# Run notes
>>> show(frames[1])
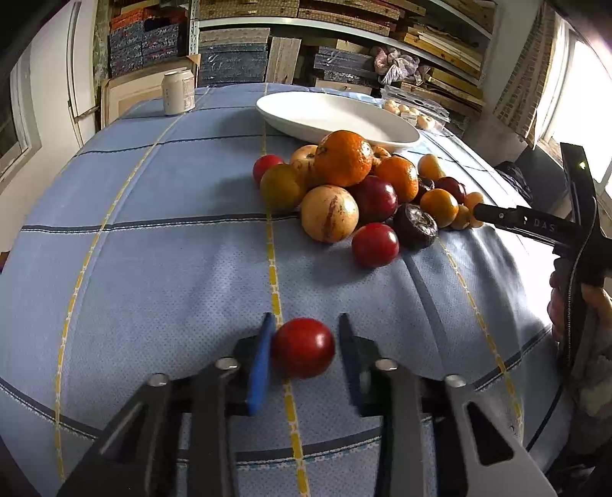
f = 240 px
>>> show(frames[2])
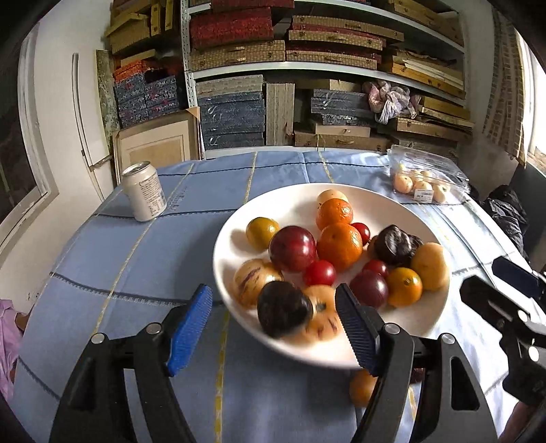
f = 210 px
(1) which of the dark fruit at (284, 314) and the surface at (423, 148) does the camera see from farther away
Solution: Farther: the surface at (423, 148)
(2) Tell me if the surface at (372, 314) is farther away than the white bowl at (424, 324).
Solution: Nope.
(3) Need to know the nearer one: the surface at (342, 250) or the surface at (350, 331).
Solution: The surface at (350, 331).
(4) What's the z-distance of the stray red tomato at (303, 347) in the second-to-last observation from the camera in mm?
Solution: Maybe 99 millimeters.
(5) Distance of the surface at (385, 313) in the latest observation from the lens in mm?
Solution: The depth is 162 millimeters.
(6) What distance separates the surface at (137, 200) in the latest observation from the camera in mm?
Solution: It's about 285 millimeters away.
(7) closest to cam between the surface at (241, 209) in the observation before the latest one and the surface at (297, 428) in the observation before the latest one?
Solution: Closer: the surface at (297, 428) in the observation before the latest one
